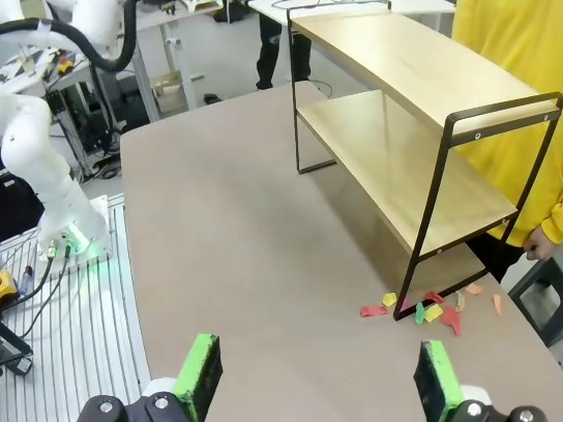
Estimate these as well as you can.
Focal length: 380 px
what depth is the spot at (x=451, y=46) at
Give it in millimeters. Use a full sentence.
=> In camera coordinates, the spot at (x=451, y=46) has a depth of 416mm.
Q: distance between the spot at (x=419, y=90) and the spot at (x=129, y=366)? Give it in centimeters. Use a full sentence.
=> The direct distance between the spot at (x=419, y=90) and the spot at (x=129, y=366) works out to 64.9cm.
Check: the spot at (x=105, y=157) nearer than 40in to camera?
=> no
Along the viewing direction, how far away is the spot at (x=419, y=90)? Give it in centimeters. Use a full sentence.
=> In camera coordinates, the spot at (x=419, y=90) has a depth of 34.3cm.
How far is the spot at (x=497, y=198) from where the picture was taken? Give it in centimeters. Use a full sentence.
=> The depth of the spot at (x=497, y=198) is 44.2cm.
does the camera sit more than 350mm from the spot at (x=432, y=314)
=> yes
